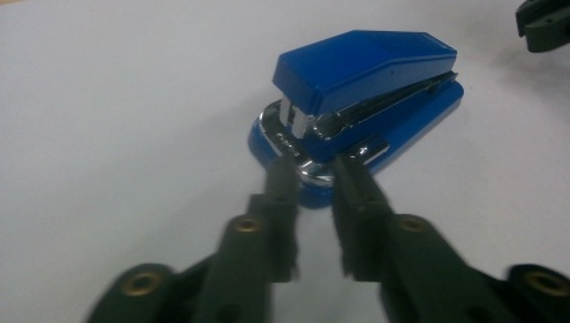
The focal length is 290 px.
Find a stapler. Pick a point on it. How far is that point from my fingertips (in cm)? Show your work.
Where the fingertips would meet: at (310, 181), depth ≈ 11.4 cm
Stapler: at (367, 84), depth ≈ 11.2 cm
Forward = object depth - fingertip depth = 11.2 - 11.4 = -0.2 cm
Right of the fingertips ≈ 2.2 cm
Down from the fingertips ≈ -3.7 cm
Total distance = √(forward² + right² + down²) = √((-0.2)² + 2.2² + (-3.7)²) = 4.3 cm
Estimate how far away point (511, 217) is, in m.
0.140
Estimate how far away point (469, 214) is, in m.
0.139
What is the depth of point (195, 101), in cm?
16.6
